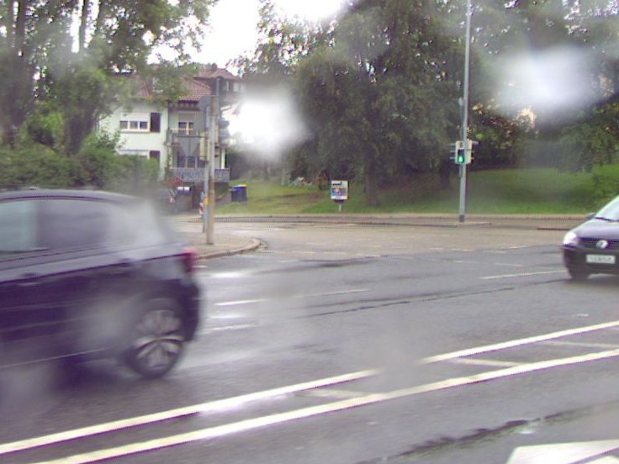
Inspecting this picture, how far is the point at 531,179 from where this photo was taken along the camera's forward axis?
190 ft

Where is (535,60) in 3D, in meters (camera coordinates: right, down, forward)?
(11.68, -8.86, 47.56)

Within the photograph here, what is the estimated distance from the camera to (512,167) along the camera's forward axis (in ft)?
201

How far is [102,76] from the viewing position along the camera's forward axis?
15096 millimetres

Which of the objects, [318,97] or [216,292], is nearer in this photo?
[216,292]

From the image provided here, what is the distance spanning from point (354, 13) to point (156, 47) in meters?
25.4

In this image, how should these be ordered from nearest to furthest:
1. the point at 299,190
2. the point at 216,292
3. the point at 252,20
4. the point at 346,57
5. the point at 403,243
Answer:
the point at 216,292 → the point at 403,243 → the point at 346,57 → the point at 252,20 → the point at 299,190

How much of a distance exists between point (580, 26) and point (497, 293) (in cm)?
3811

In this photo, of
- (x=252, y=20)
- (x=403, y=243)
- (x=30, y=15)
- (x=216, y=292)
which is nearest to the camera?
(x=216, y=292)

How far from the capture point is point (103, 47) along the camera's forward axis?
1578cm

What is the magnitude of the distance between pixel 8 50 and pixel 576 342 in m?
13.2

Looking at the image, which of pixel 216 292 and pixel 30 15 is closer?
pixel 216 292

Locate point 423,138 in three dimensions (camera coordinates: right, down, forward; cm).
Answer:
(587, -489, 4684)

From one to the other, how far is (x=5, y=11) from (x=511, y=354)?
486 inches

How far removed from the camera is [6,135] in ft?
56.0

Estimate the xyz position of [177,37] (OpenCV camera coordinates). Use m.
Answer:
(-3.31, -4.71, 20.51)

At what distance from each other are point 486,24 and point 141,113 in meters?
24.4

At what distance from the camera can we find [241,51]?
49.3 m

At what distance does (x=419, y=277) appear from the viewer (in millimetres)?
13208

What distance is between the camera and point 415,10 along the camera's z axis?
46777mm

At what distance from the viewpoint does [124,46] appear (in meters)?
16.4

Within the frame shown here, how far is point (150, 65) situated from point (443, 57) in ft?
106

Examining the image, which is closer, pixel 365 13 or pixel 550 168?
pixel 365 13
